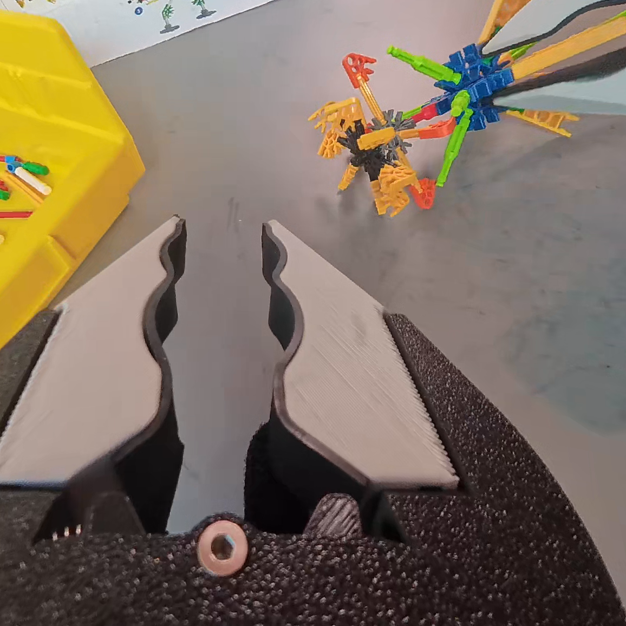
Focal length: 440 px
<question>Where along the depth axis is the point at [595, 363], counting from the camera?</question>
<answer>8 in</answer>
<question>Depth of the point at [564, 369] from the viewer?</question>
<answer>8 in</answer>
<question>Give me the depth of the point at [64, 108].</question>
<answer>7 in</answer>
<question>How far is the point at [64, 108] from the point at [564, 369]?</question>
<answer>10 in</answer>
